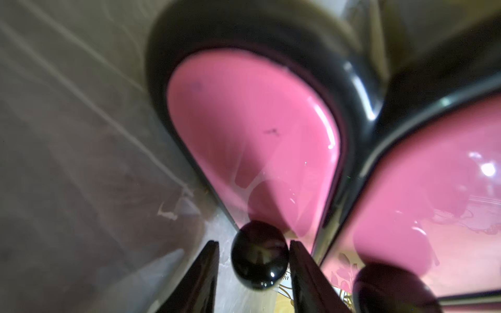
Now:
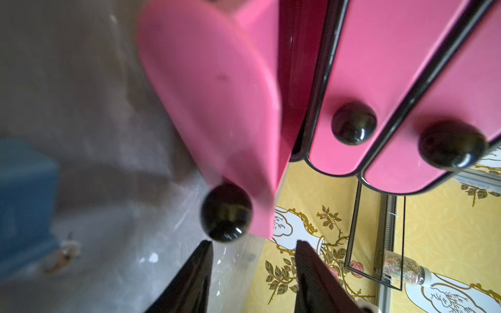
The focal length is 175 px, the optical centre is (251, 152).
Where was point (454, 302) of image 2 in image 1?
out of view
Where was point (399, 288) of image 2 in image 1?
out of view
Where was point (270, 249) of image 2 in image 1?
[283, 306]
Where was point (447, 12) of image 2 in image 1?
out of view
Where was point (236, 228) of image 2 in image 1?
moved
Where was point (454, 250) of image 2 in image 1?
out of view
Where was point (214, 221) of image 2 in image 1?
moved
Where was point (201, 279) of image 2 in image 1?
on the gripper
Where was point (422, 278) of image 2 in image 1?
out of view
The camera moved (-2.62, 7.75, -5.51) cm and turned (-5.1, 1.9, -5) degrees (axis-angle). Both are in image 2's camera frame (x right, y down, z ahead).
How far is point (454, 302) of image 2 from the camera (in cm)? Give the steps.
In image 1: out of view, so can't triangulate
Depth ≈ 53.6 cm
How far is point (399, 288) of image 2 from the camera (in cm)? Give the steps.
In image 1: out of view, so can't triangulate
Depth ≈ 48.8 cm
